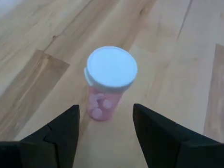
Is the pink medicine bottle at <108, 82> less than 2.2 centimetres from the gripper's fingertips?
Nope
